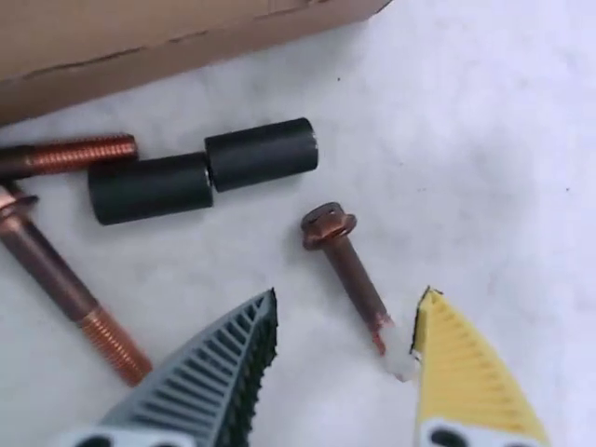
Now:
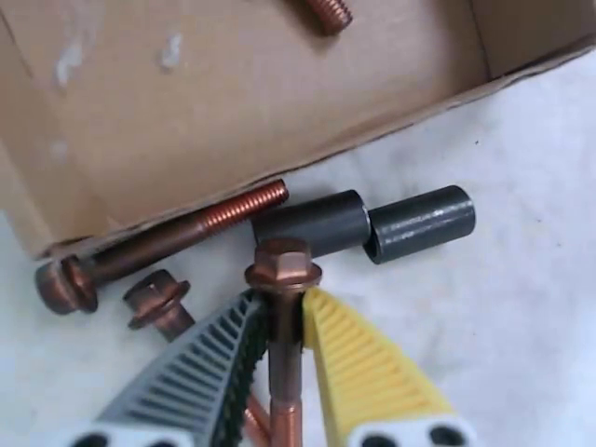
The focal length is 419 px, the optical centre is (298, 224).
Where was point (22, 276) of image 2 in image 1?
out of view
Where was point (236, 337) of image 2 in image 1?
on the gripper
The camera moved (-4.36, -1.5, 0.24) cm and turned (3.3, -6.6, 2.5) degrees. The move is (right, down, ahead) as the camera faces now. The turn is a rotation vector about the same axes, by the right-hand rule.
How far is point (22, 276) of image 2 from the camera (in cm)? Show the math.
Match in image 1: out of view, so can't triangulate
Estimated depth: about 13.4 cm
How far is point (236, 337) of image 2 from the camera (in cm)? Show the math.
Match in image 1: it moves with the camera, so can't triangulate
Estimated depth: about 10.5 cm
